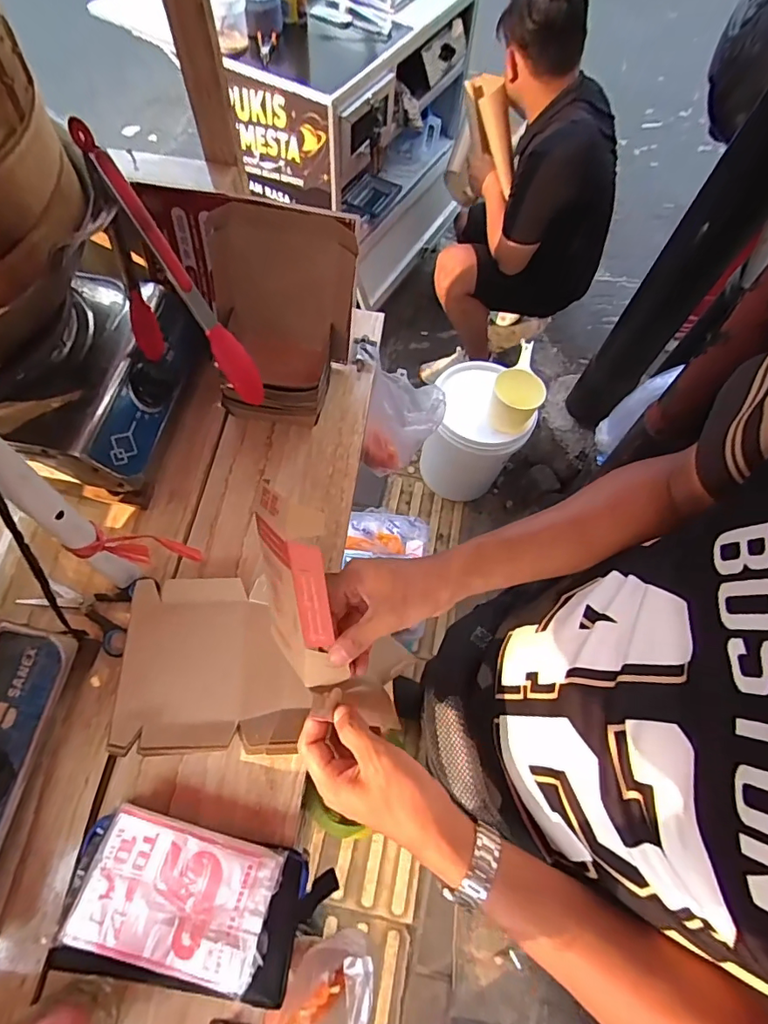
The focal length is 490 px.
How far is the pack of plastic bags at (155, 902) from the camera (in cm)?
43.5
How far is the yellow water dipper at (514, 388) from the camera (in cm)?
132.5
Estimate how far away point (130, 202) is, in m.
0.468
